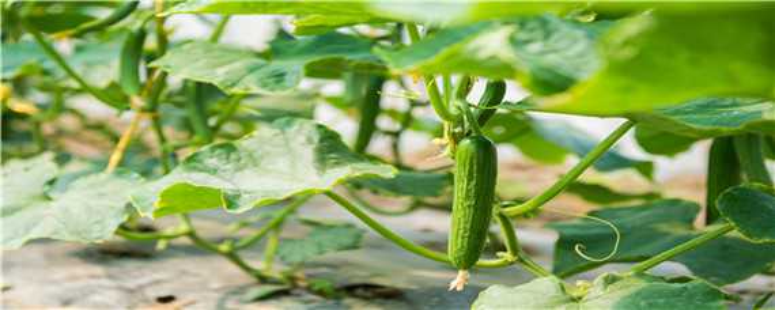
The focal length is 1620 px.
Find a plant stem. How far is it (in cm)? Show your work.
Position in the image: (401, 239)
Edge pixels: (325, 195), (510, 264)
Apparent size = √((510 − 325)² + (264 − 195)²) = 197 px
Actual size ≈ 14.8 cm
Distance = focal length × actual size / apparent size = 1620 × 14.8 / 197 = 121.7 cm
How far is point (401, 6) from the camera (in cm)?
81.5
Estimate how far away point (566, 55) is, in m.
0.90
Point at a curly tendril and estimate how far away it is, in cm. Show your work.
Position in the image: (582, 248)
Edge pixels: (547, 210), (615, 253)
Apparent size = √((615 − 547)² + (253 − 210)²) = 80 px
Actual size ≈ 6.7 cm
Distance = focal length × actual size / apparent size = 1620 × 6.7 / 80 = 135.7 cm
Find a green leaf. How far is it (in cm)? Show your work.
Position in the image: (257, 170)
Edge pixels: (132, 195), (390, 167)
Apparent size = √((390 − 132)² + (195 − 167)²) = 260 px
Actual size ≈ 19.6 cm
Distance = focal length × actual size / apparent size = 1620 × 19.6 / 260 = 122.1 cm
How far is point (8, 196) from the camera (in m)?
1.43
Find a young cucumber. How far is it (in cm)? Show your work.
Position in the image: (471, 203)
Edge pixels: (460, 290), (480, 136)
Apparent size = √((480 − 460)² + (290 − 136)²) = 155 px
Actual size ≈ 10.6 cm
Distance = focal length × actual size / apparent size = 1620 × 10.6 / 155 = 110.8 cm
